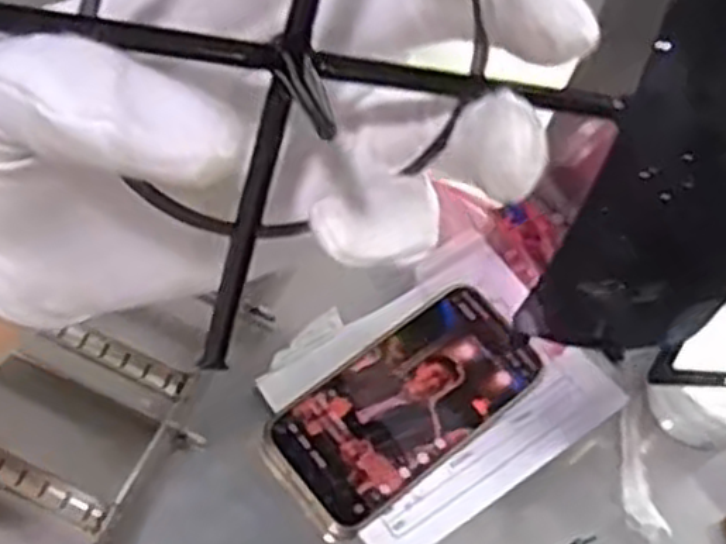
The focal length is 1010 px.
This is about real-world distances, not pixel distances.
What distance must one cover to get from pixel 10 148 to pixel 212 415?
38.4cm

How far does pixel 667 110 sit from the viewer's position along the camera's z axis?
0.330 meters

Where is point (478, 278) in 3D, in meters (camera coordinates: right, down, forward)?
(0.070, 0.003, 0.629)

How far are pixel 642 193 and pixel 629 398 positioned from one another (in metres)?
0.289

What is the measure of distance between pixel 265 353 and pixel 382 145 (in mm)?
377

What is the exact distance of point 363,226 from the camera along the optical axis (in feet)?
0.686

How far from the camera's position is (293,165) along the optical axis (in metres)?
0.236

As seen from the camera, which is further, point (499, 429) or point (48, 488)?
point (499, 429)

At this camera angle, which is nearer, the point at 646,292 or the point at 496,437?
the point at 646,292

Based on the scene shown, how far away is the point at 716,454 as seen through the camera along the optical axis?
0.622 metres

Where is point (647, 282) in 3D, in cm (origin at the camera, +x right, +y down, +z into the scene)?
(9.4, 0.3, 34.4)

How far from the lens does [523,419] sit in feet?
1.922

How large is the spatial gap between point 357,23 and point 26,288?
0.106 metres

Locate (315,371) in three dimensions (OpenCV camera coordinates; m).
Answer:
(-0.028, 0.055, 0.574)

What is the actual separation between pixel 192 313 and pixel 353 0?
40.3 cm

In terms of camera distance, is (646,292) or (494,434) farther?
(494,434)

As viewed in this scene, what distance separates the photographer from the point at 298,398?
564mm

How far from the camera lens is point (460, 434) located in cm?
56.6

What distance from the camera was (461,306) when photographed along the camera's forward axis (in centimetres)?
60.6

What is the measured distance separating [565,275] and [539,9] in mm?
170

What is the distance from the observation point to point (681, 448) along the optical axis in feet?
2.062

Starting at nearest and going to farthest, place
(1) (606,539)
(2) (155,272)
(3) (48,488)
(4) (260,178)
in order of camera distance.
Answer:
(4) (260,178) → (2) (155,272) → (3) (48,488) → (1) (606,539)

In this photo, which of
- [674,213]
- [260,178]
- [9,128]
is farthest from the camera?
[674,213]
